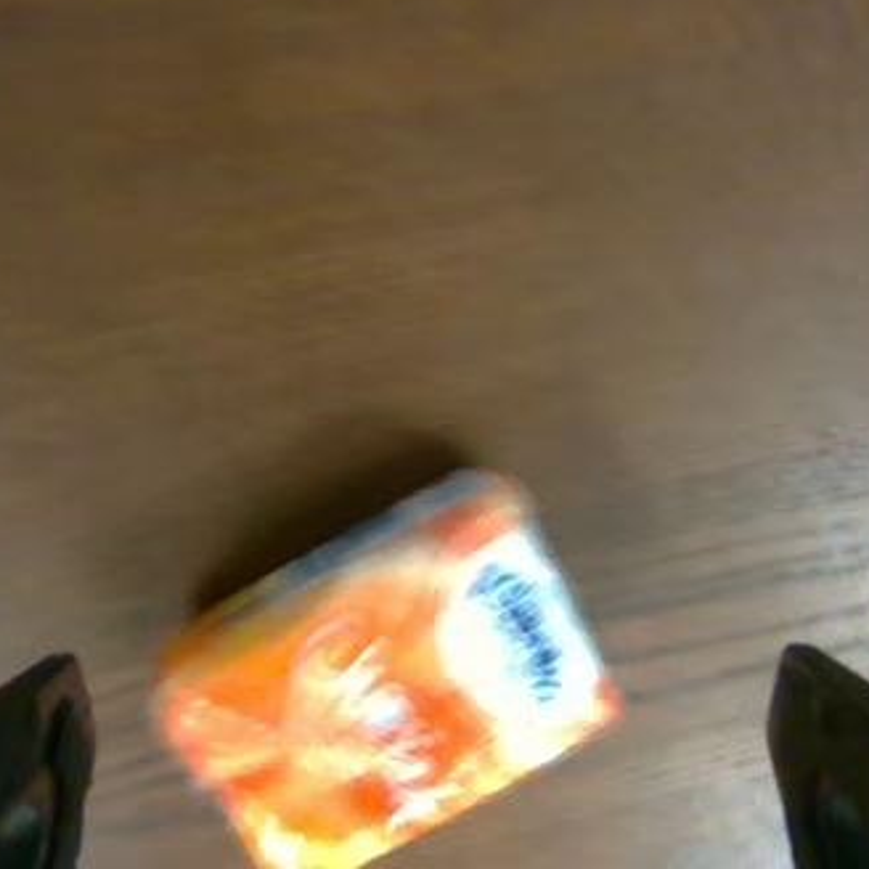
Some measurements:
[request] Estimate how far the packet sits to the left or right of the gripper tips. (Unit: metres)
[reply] In the left-right direction, the packet is displaced from the claw by 0.007 metres left.
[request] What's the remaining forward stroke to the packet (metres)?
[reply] The forward distance from the fingertips along the tool axis to the packet is 0.044 metres.
